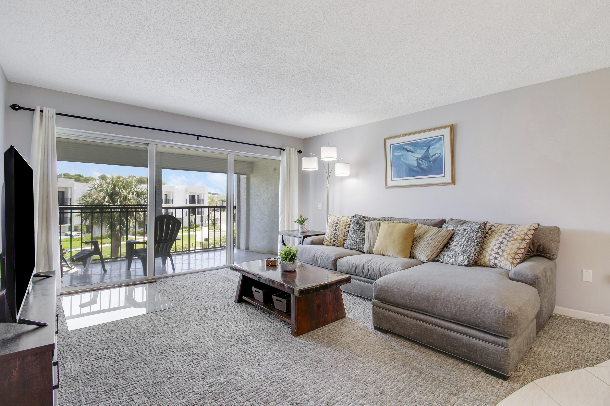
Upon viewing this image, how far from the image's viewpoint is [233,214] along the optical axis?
481cm

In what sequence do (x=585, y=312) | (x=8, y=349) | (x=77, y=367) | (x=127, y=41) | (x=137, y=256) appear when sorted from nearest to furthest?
(x=8, y=349), (x=77, y=367), (x=127, y=41), (x=585, y=312), (x=137, y=256)

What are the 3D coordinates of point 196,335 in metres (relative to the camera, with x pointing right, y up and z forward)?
(-0.88, -1.08, 2.33)

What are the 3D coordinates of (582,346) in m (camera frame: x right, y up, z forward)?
(2.08, -1.08, 2.15)

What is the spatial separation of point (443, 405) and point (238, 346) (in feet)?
4.59

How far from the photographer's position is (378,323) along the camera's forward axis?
7.93 ft

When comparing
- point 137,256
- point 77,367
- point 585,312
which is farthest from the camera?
point 137,256

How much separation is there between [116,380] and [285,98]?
3094 millimetres

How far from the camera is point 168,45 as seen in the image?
2.32 metres

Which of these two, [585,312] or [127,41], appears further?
[585,312]

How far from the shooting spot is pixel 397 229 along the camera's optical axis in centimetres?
345

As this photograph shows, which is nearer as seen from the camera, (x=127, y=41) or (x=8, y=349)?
(x=8, y=349)

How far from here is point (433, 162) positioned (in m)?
3.78

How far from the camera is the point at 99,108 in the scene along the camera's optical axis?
3.55 m

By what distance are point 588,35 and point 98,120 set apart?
15.8 ft

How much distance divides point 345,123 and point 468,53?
2313 mm

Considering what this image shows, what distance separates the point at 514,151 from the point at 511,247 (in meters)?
1.15

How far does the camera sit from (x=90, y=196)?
358cm

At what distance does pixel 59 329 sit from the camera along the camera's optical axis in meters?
2.43

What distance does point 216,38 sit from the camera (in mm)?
2221

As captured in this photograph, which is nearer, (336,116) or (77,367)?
(77,367)

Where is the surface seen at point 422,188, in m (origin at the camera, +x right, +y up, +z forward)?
(1.60, 0.19, 3.91)

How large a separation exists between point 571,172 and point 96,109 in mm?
5258
